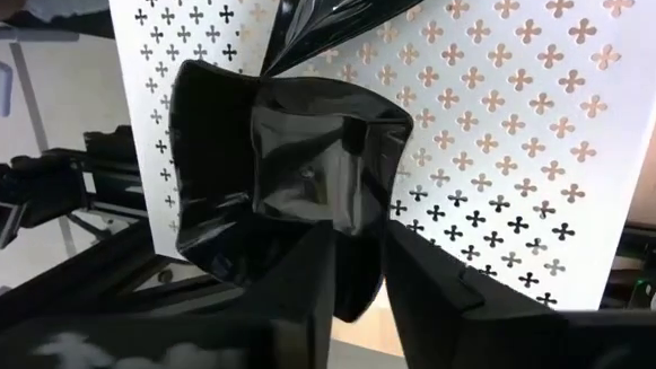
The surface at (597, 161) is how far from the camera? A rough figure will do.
13 cm
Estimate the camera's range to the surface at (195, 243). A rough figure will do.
15 cm
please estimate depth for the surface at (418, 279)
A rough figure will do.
8 cm
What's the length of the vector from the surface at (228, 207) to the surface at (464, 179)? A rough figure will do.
9 cm
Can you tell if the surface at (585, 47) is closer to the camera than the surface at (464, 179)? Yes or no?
Yes
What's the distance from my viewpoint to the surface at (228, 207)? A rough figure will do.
15 cm
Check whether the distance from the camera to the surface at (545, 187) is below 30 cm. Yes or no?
Yes
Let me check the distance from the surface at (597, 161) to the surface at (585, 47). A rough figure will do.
4 cm
